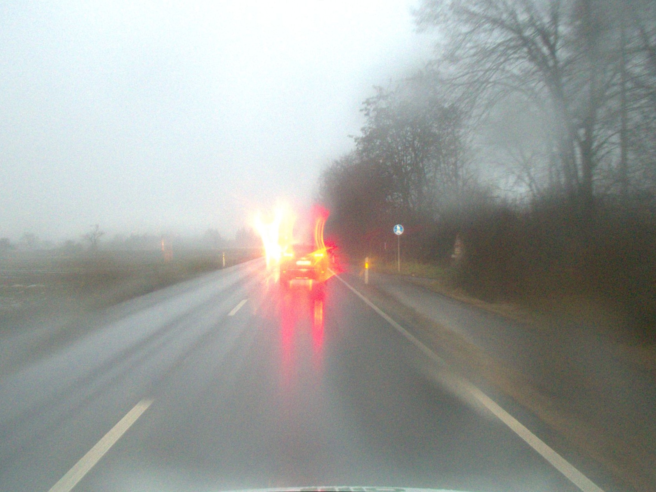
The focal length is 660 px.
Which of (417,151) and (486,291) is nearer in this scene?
(486,291)

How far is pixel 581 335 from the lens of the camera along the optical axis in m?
13.4

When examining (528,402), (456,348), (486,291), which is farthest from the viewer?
(486,291)

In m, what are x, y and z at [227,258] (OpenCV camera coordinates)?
(-7.73, 0.87, 50.75)

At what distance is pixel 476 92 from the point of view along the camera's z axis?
2395cm

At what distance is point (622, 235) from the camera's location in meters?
13.4

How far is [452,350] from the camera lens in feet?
33.2

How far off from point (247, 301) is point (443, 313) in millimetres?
5208

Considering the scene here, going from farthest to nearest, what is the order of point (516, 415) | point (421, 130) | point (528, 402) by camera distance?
point (421, 130)
point (528, 402)
point (516, 415)

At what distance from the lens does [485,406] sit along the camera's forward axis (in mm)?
6810

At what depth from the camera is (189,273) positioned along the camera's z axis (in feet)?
141

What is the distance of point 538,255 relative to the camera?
20.0m

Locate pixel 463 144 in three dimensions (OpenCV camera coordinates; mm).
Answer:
(5680, -4098, 27945)

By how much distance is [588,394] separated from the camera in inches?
307

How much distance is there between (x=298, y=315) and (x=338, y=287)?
1.73 m

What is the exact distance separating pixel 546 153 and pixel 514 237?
3059 millimetres

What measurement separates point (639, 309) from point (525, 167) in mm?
13455

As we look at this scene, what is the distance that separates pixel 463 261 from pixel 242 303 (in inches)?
575

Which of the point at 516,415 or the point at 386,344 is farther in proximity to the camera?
the point at 386,344

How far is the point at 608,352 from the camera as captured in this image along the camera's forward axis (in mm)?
11431

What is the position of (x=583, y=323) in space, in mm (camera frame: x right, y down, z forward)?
(5530, 1605, 14443)

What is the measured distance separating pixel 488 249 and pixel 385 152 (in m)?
23.7

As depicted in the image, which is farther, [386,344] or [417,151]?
[417,151]
